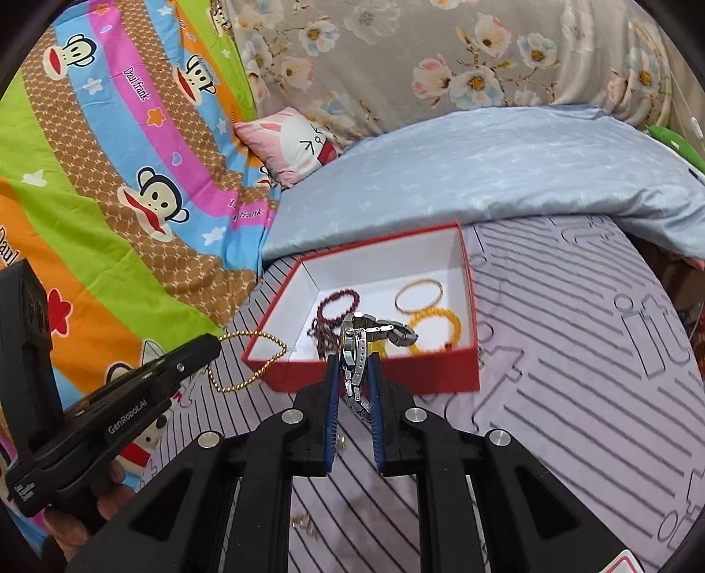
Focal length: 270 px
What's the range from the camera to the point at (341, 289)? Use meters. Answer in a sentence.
The z-distance from the camera to the point at (341, 289) is 0.392 meters.
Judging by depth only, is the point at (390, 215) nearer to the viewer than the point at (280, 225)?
Yes.
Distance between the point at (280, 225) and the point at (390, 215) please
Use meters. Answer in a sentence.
The estimated distance from the point at (390, 215) to the point at (280, 225) is 0.302 meters.
